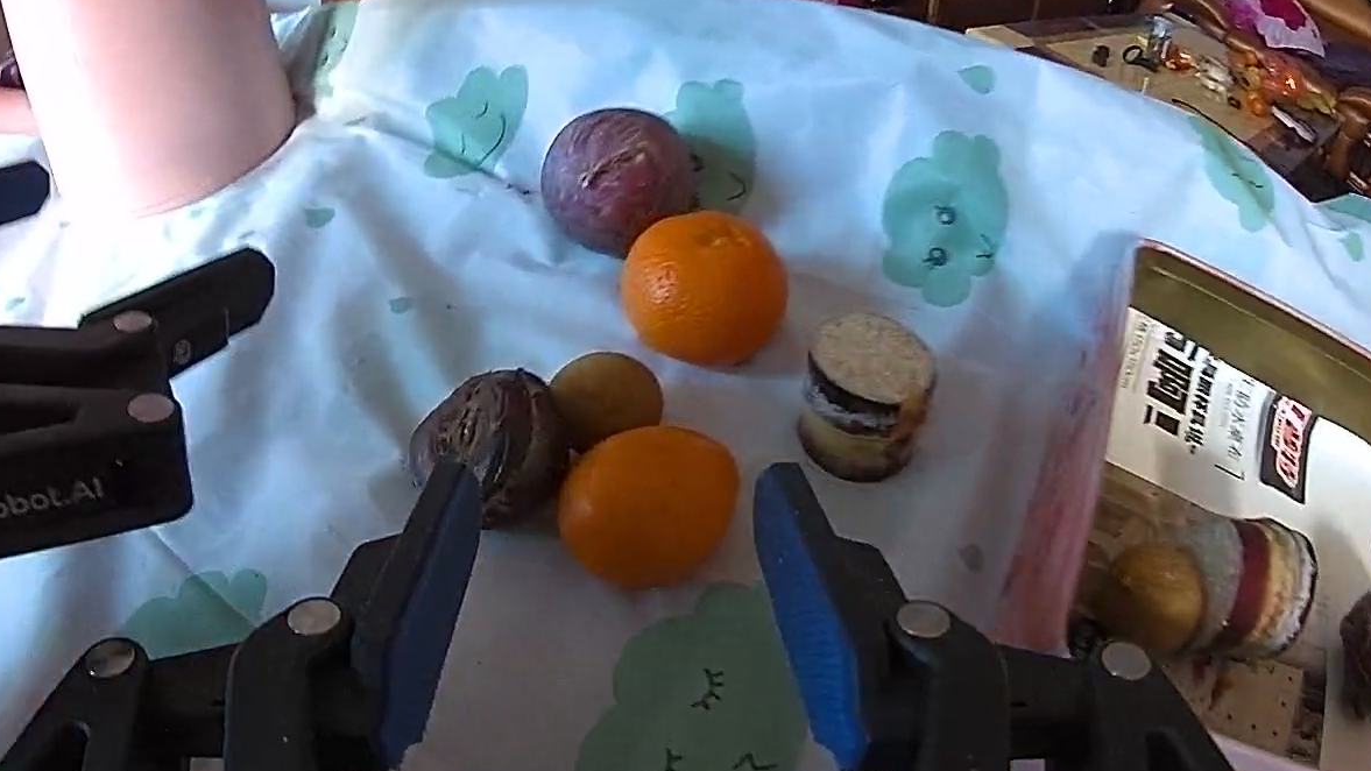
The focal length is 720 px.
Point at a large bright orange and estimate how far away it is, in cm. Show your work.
Location: (704, 287)
Endpoints: (623, 267), (786, 307)
Apparent size = sqrt((786 - 623)^2 + (307 - 267)^2) = 168 px
Real size ≈ 4.7 cm
Distance from the camera = focal length * real size / apparent size = 720 * 4.7 / 168 = 20.1 cm
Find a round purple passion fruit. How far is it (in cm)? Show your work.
Location: (619, 178)
Endpoints: (552, 219), (678, 133)
Apparent size = sqrt((678 - 552)^2 + (219 - 133)^2) = 153 px
Real size ≈ 4.9 cm
Distance from the camera = focal length * real size / apparent size = 720 * 4.9 / 153 = 23.1 cm
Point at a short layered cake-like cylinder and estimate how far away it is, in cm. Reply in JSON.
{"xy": [867, 397], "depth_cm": 15.6}
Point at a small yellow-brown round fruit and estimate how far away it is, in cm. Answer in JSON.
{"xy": [607, 397], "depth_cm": 17.2}
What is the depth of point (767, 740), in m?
0.121
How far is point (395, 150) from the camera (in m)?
0.290
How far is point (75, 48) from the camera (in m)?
0.233
